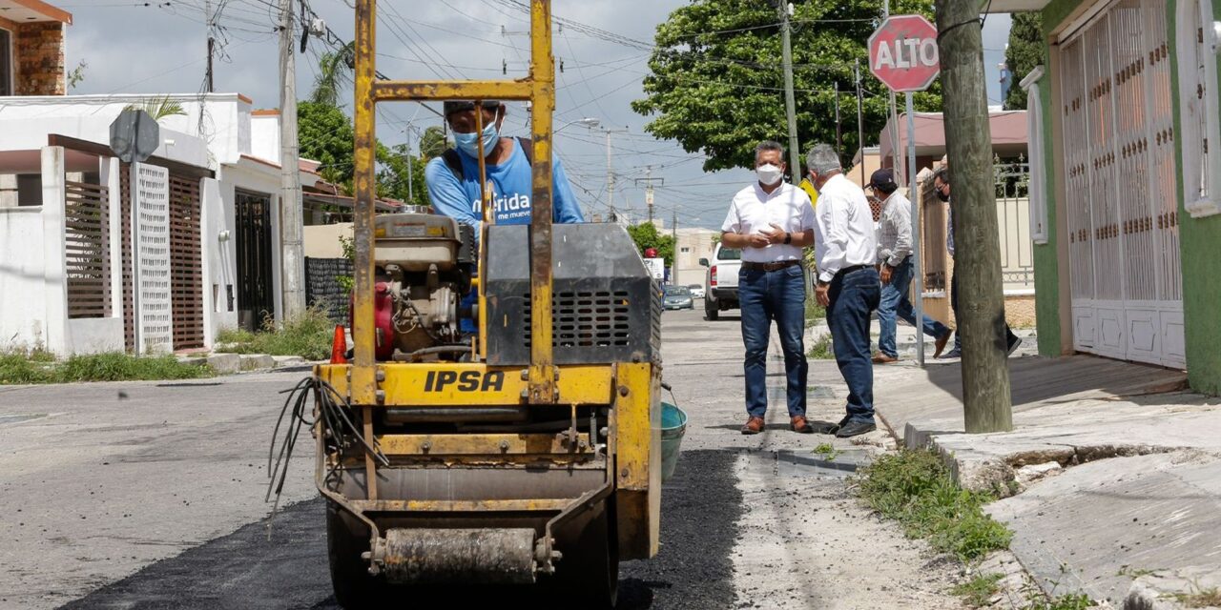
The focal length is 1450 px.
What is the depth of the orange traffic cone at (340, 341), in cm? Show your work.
Edge pixels: (339, 324), (339, 363)
True span ≈ 13.4 cm
Span in the image = 363 - 324 = 39 px
Distance = focal length * true span / span in the image = 1450 * 13.4 / 39 = 498.2 cm
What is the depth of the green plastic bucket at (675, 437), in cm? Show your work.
Edge pixels: (665, 402), (665, 482)
True span ≈ 30.5 cm
Span in the image = 482 - 402 = 80 px
Distance = focal length * true span / span in the image = 1450 * 30.5 / 80 = 552.8 cm
